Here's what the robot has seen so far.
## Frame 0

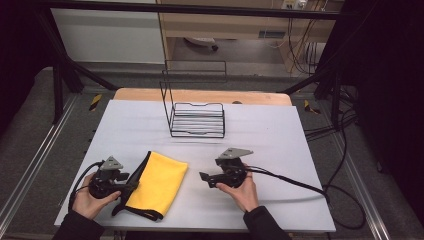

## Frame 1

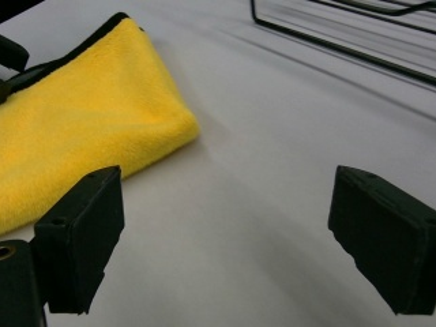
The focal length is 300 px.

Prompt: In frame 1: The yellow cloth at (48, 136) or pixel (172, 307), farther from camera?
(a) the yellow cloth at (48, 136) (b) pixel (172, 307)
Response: a

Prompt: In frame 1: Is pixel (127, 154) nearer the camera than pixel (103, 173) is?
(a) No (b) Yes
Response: a

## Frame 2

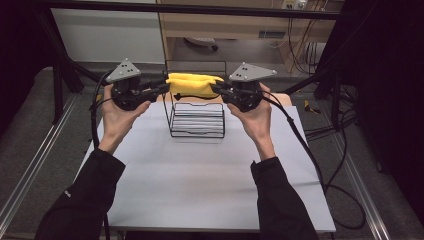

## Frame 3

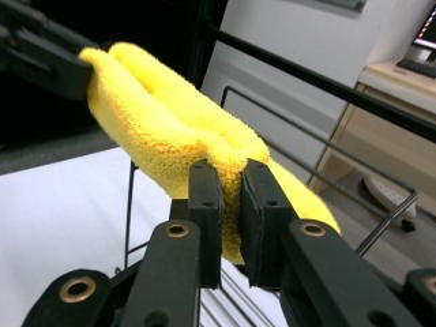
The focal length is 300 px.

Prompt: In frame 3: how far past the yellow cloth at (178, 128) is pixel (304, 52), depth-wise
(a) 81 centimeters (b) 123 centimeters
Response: b

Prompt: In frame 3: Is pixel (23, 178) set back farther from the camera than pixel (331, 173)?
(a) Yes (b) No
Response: b

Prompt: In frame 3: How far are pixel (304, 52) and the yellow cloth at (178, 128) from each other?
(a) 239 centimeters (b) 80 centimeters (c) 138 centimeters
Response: c

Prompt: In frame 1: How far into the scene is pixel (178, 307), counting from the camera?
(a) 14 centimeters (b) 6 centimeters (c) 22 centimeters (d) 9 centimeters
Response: a

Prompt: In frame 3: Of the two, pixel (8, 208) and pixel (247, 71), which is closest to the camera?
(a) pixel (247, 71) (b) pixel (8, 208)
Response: b

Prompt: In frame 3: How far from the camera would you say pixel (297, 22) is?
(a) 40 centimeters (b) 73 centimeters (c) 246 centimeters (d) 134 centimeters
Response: d

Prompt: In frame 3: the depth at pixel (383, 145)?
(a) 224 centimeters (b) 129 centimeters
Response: b

